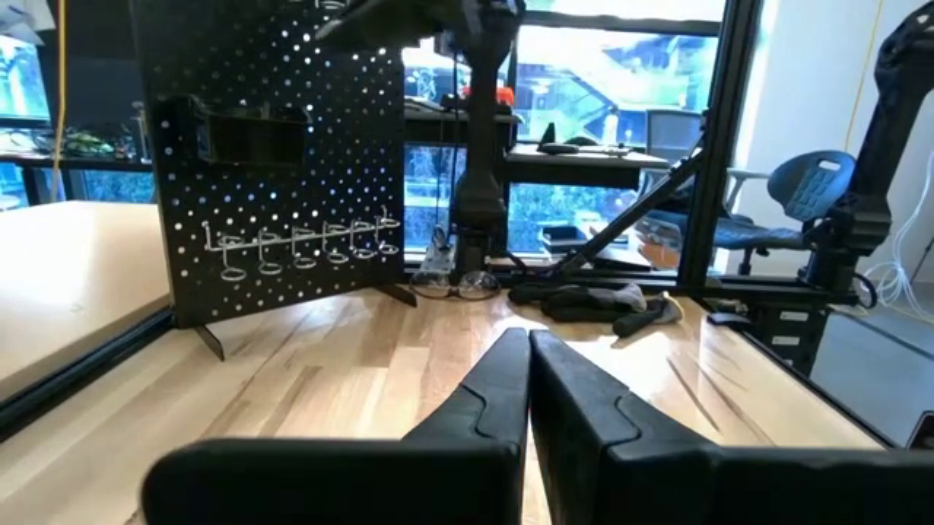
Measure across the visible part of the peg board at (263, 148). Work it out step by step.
Actual span ≈ 28.5 cm
Edge pixels: (154, 164), (402, 129)
Span in pixels = √((402 − 154)² + (164 − 129)²) = 250 px
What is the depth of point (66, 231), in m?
1.000
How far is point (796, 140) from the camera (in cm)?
284.9
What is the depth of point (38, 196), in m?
2.215
